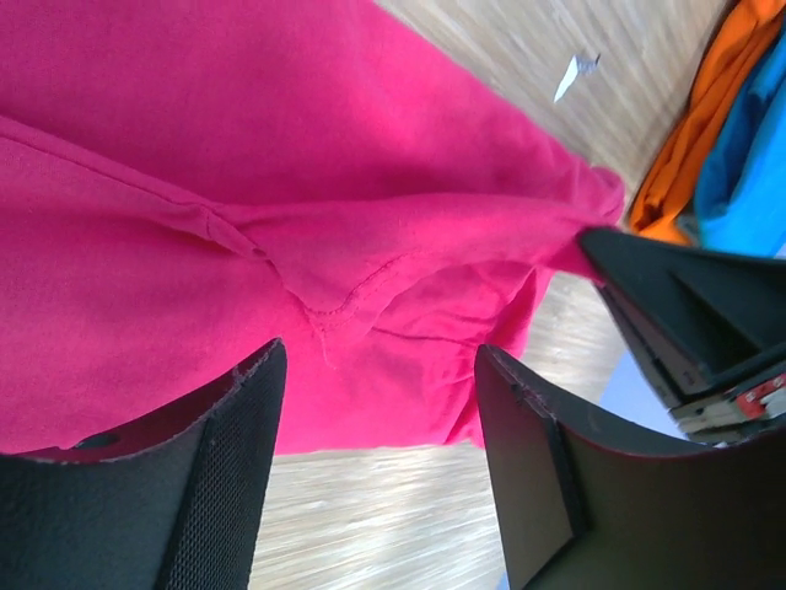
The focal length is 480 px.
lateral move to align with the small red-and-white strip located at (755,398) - right by 12.1 centimetres
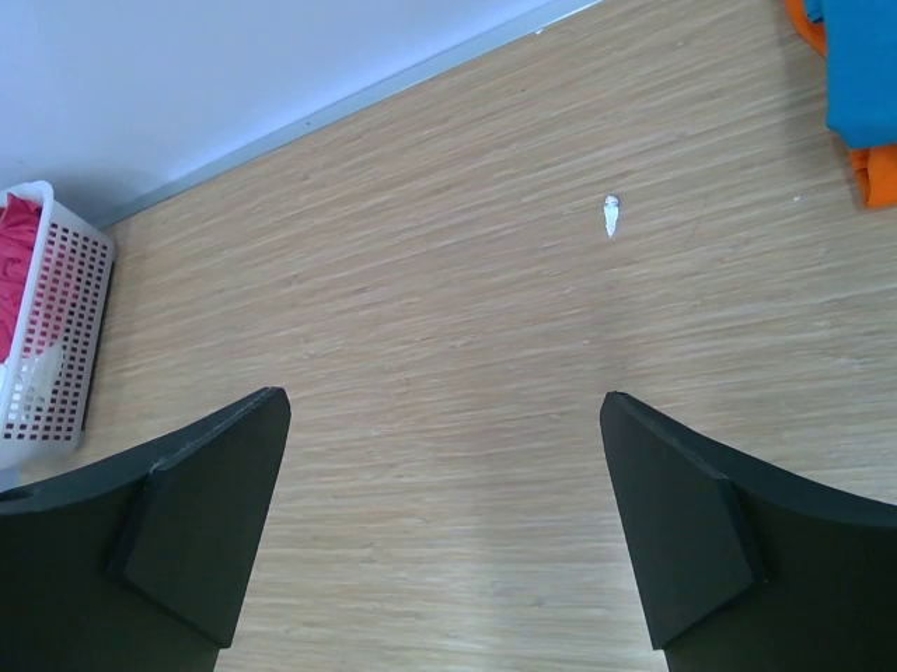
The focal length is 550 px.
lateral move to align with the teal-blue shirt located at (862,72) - right by 21.3 centimetres
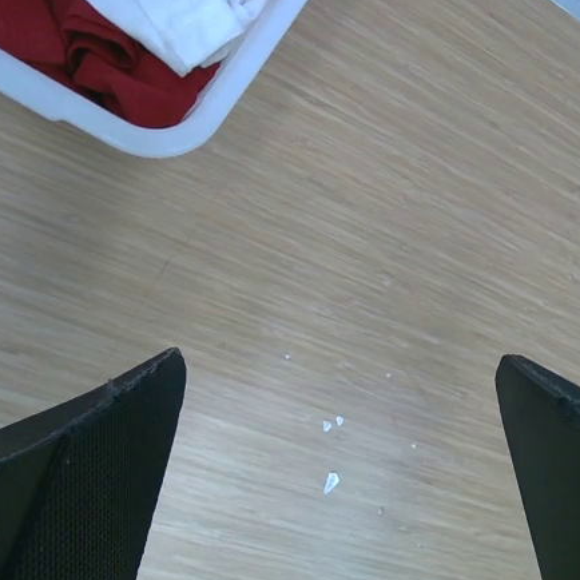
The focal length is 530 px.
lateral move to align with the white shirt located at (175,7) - left by 9.1 centimetres
